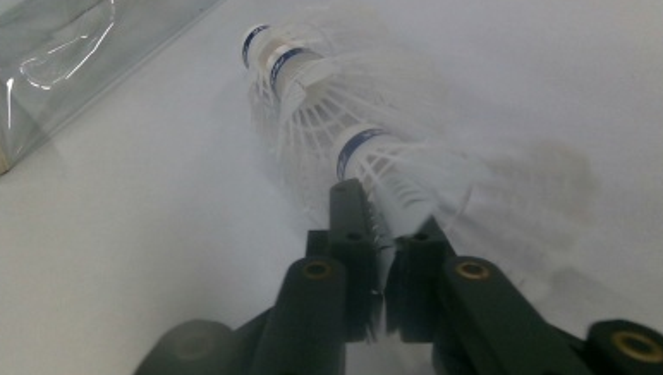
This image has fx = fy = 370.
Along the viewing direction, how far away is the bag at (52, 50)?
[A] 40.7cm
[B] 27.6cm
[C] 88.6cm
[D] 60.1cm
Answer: B
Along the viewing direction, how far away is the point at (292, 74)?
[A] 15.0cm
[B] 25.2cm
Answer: A
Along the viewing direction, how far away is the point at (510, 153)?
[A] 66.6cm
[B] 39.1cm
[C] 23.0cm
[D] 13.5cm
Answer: D
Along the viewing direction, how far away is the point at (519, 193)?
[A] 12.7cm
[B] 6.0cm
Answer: A
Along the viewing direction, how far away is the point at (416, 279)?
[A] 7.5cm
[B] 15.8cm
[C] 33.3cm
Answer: A
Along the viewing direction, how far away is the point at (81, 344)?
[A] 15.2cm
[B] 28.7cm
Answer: A
